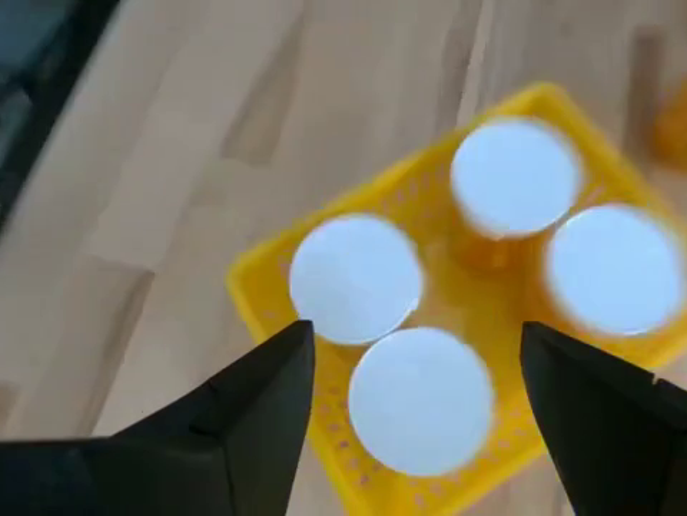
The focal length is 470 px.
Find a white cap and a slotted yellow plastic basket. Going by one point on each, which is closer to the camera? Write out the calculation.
White cap: pixel (421, 386), depth ≈ 14.2 cm
Slotted yellow plastic basket: pixel (478, 306), depth ≈ 21.5 cm
Comparison: 14.2 < 21.5
Closer to the camera: white cap
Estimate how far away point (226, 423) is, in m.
0.06
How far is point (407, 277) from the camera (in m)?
0.15
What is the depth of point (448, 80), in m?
0.26
